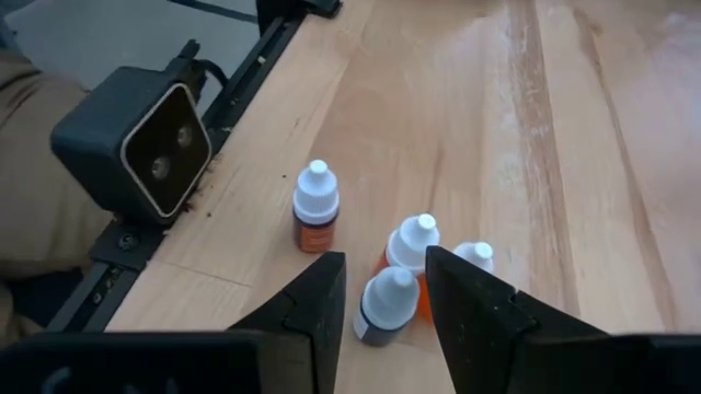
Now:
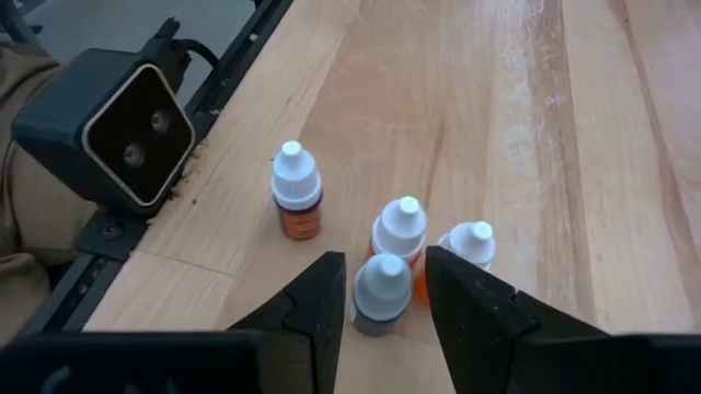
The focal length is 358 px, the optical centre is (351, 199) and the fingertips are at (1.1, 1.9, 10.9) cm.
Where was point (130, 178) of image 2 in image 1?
[155, 191]
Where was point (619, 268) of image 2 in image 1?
[600, 284]
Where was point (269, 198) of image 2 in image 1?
[283, 213]
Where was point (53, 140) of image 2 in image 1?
[92, 153]
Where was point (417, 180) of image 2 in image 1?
[419, 200]
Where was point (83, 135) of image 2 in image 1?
[122, 148]
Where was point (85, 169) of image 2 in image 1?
[118, 180]
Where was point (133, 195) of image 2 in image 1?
[156, 206]
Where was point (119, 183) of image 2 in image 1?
[147, 195]
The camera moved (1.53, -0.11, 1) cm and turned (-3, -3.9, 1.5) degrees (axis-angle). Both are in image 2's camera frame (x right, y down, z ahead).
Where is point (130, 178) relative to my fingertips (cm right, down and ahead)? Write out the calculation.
Same point in image 1: (155, 191)
Lens distortion: small
Corrected for the turn = (155, 191) rotated by (3, 3.9, -1.5) degrees = (185, 177)
Disparity in x = 185 - 130 = 55 px
Pixels from centre = 185 - 351 = -166 px
Depth = (focal length * move right - pixels from centre * move ahead) / disparity = (358 * 1.53 - (-166) * 1) / 55 = (547.74 - (-166)) / 55 = 713.74 / 55 = 13.0 cm
Right of the camera = (x - centre x) * depth / focal length = (130 - 351) * 13.0 / 358 = -8.0 cm
Down from the camera = (y - centre y) * depth / focal length = (178 - 199) * 13.0 / 358 = -0.8 cm
Offset = (right, down, depth) - fingertips = (-8.0, -0.8, 13.0) - (1.1, 1.9, 10.9) = (-9.1, -2.7, 2.1) cm
Between the fingers? no
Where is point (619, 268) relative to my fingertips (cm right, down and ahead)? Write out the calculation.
Same point in image 1: (600, 284)
Lens distortion: small
Corrected for the turn = (600, 284) rotated by (3, 3.9, -1.5) degrees = (637, 261)
Disparity in x = 637 - 619 = 18 px
Pixels from centre = 637 - 351 = 286 px
Depth = (focal length * move right - pixels from centre * move ahead) / disparity = (358 * 1.53 - 286 * 1) / 18 = (547.74 - 286) / 18 = 261.74 / 18 = 14.5 cm
Right of the camera ≈ 11.0 cm
Down from the camera ≈ 2.9 cm
Offset = (right, down, depth) - fingertips = (11.0, 2.9, 14.5) - (1.1, 1.9, 10.9) = (9.9, 1.0, 3.6) cm
Between the fingers? no
